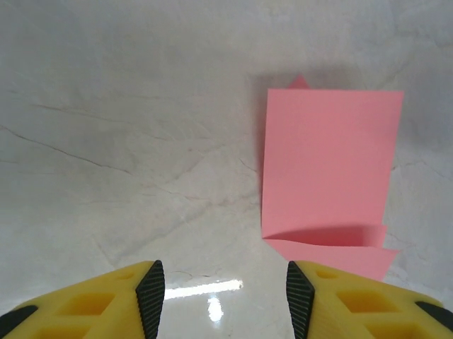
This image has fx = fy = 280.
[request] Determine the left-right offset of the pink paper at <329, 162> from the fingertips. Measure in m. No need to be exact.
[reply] 0.08 m to the right
